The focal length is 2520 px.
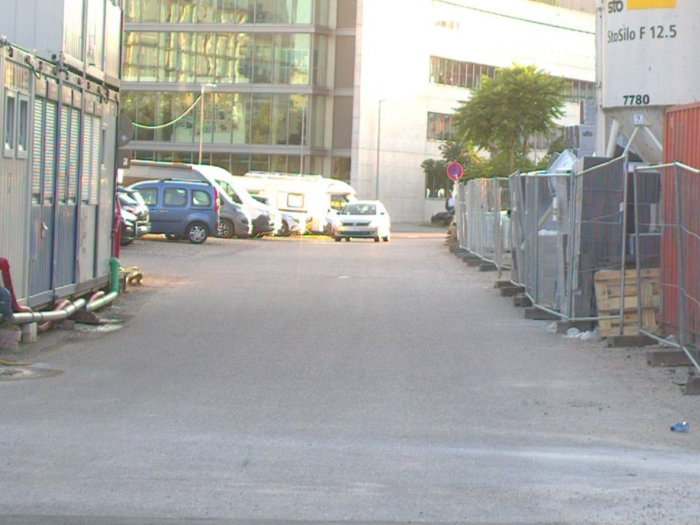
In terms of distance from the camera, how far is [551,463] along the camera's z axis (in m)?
15.4

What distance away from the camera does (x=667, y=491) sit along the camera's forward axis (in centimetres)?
1379

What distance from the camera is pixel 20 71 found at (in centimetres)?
2498

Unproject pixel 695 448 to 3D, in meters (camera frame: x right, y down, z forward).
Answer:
(2.25, 1.21, 16.44)

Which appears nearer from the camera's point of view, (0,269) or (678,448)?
(678,448)

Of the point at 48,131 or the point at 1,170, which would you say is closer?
the point at 1,170

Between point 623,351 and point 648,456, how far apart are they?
11099 mm

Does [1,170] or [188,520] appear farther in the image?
[1,170]

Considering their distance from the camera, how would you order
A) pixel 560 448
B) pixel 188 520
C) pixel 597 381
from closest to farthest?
pixel 188 520 < pixel 560 448 < pixel 597 381

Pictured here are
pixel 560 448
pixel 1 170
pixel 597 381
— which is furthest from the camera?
pixel 1 170

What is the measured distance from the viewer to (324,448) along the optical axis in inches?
639

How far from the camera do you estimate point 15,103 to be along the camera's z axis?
2489 cm

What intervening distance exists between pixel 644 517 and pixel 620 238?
18.5 meters

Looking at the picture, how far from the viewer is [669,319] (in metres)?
29.9

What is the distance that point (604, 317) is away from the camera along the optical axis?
3020cm

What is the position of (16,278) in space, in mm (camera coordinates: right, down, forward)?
(-3307, 158, 25086)

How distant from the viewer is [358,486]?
45.5 ft

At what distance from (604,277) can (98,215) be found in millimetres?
6569

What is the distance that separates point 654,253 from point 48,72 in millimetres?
8166

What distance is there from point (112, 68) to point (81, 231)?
339cm

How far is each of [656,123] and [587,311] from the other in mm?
2729

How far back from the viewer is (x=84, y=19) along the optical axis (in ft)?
98.6

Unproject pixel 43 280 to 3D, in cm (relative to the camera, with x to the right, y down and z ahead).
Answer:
(-332, 19, 2735)
